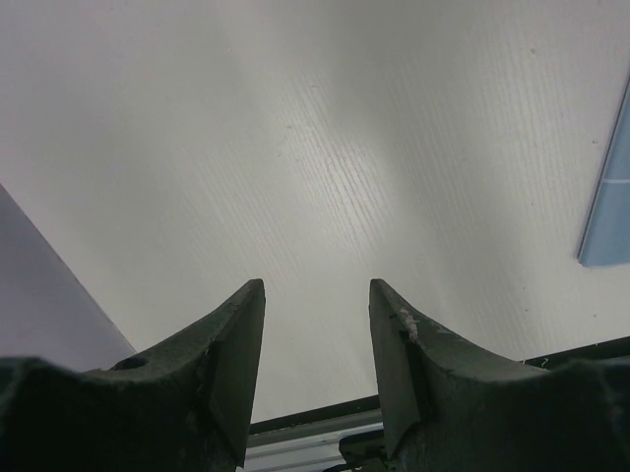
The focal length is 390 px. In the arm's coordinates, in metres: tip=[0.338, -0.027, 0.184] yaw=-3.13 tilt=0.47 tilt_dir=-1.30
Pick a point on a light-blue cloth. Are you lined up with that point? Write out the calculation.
Light-blue cloth: at (604, 248)
Spot straight below the gripper: (344, 171)
Gap right in the picture ~ 0.210 m
Gap up in the picture ~ -0.058 m
Picture right, in the arm's axes = (cos(yaw), sin(yaw)) = (cos(-3.13), sin(-3.13)) = (-1.000, -0.012)
Picture up, in the arm's axes = (-sin(yaw), cos(yaw)) = (0.012, -1.000)
Move = gap right * picture right + gap up * picture up = 0.210 * (-1.000, -0.012) + (-0.058) * (0.012, -1.000) = (-0.211, 0.055) m
Goal = tip + move = (0.338, -0.027) + (-0.211, 0.055) = (0.127, 0.028) m
Distance to move = sqrt((-0.211)**2 + 0.055**2) = 0.218 m
Lined up (within 0.02 m)? 0.218 >= 0.02, so no
